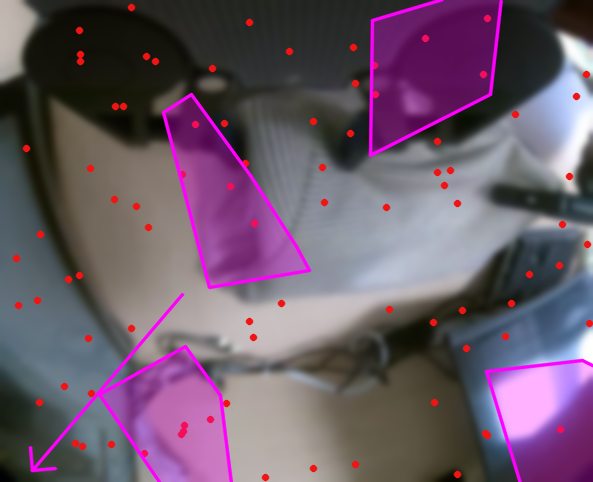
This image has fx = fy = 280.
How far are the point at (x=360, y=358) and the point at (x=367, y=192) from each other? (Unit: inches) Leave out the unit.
13.6

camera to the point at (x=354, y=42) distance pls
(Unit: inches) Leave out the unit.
1.7

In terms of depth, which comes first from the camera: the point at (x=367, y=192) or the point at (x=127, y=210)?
point at (x=367, y=192)

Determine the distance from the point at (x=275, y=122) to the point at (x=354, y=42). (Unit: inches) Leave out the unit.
2.7

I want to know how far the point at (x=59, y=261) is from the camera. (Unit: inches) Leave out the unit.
6.8

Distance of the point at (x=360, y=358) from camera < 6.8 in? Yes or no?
No

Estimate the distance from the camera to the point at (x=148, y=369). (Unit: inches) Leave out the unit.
13.8

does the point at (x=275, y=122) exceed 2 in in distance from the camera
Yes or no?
Yes

